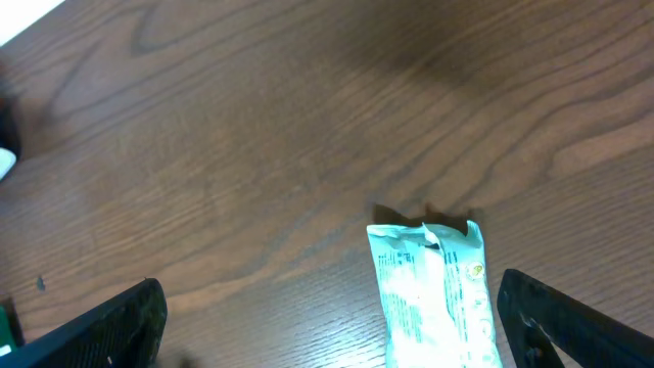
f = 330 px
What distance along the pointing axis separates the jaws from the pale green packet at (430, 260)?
107 millimeters
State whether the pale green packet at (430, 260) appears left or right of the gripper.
right
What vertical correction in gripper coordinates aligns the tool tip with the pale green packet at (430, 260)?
down by 67 millimeters
